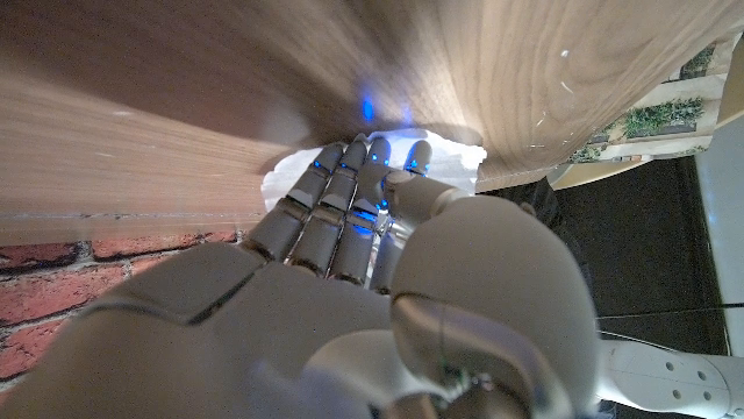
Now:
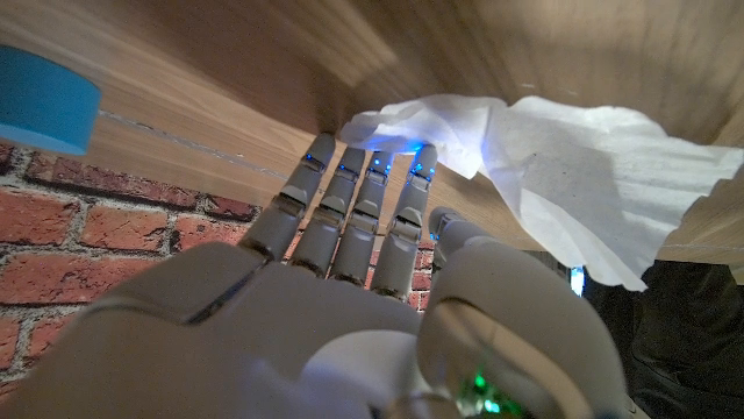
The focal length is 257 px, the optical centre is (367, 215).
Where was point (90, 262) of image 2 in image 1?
out of view
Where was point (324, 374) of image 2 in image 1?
moved
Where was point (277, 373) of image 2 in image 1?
on the gripper
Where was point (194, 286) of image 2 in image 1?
on the gripper
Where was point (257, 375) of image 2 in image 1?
on the gripper
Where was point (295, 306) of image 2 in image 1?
on the gripper
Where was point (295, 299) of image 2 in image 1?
on the gripper
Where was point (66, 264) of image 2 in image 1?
out of view
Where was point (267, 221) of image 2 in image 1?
on the gripper
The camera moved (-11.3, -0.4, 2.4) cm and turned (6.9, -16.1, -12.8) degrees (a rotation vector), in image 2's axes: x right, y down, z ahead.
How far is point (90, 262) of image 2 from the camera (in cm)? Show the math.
Match in image 1: out of view, so can't triangulate
Depth ~ 34.3 cm
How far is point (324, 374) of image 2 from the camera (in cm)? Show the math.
Match in image 1: it moved, so can't triangulate
Depth ~ 5.3 cm
